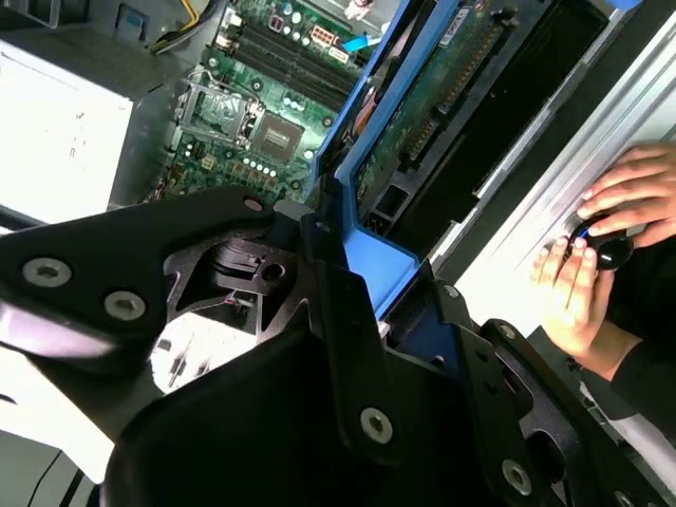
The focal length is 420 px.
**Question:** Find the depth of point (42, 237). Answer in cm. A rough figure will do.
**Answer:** 7 cm

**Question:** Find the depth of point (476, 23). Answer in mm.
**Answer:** 116 mm

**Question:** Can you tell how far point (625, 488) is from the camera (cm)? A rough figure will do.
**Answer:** 8 cm

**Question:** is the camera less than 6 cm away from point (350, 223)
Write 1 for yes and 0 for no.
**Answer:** 0

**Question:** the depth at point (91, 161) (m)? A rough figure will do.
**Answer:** 0.28 m

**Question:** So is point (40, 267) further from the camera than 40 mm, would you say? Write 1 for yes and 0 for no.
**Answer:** 1

